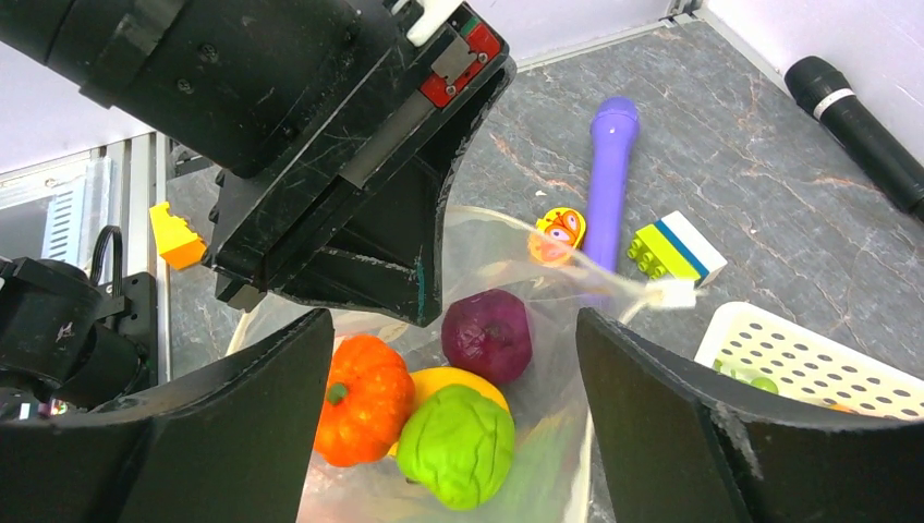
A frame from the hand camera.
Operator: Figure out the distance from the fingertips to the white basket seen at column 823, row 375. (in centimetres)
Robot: 31.4
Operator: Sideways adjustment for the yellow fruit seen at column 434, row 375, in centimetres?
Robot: left: 1.6
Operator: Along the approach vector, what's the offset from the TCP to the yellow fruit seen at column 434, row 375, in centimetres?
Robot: 6.3
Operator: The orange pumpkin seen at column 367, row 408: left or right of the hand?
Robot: left
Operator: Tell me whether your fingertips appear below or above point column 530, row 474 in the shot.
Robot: above
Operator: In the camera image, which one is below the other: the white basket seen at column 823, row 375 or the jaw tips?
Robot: the white basket seen at column 823, row 375
